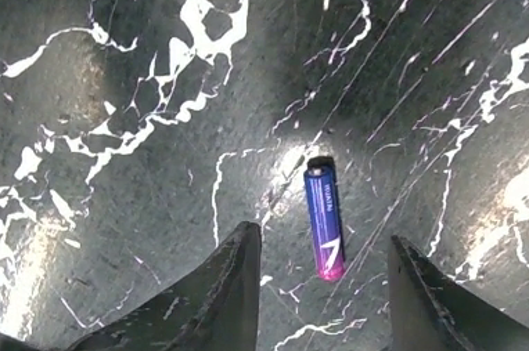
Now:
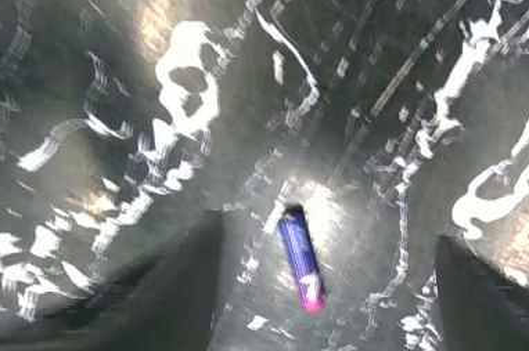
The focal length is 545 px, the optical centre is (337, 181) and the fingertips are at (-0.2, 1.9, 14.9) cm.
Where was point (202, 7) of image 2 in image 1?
out of view
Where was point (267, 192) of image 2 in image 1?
[295, 139]
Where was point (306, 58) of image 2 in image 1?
out of view
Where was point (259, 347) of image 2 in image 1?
[264, 308]
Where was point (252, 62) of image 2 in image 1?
out of view
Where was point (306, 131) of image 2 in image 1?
[352, 74]
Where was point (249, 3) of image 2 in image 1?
out of view
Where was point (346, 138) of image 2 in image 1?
[398, 89]
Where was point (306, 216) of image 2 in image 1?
[337, 173]
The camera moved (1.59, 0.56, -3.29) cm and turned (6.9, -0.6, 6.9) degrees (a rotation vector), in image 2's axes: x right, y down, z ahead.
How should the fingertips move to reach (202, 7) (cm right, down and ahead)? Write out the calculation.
Same point in image 1: out of view, so can't triangulate
Estimated depth ≈ 20.4 cm
Right of the camera = (x - centre x) · depth / focal length = (202 - 337) · 20.4 / 545 = -5.1 cm
Down from the camera = (y - centre y) · depth / focal length = (7 - 181) · 20.4 / 545 = -6.5 cm
Offset = (right, down, depth) - fingertips = (-5.1, -6.5, 20.4) - (-0.2, 1.9, 14.9) = (-4.9, -8.4, 5.5) cm
Between the fingers? no
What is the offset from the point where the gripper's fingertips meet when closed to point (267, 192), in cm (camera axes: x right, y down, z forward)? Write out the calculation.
Same point in image 1: (295, 139)
Lens distortion: small
With the camera's turn undone = (295, 139) rotated by (-6.9, 0.6, -6.9) degrees = (300, 210)
Disparity in x = 300 - 267 = 33 px
Pixels from centre = 300 - 337 = -37 px
Depth = (focal length · move right - pixels from centre · move ahead) / disparity = (545 · 1.59 - (-37) · (-3.29)) / 33 = (866.55 - 121.73) / 33 = 744.82 / 33 = 22.6 cm
Right of the camera = (x - centre x) · depth / focal length = (267 - 337) · 22.6 / 545 = -2.9 cm
Down from the camera = (y - centre y) · depth / focal length = (192 - 181) · 22.6 / 545 = 0.5 cm
Offset = (right, down, depth) - fingertips = (-2.9, 0.5, 22.6) - (-0.2, 1.9, 14.9) = (-2.7, -1.4, 7.7) cm
Between the fingers? no
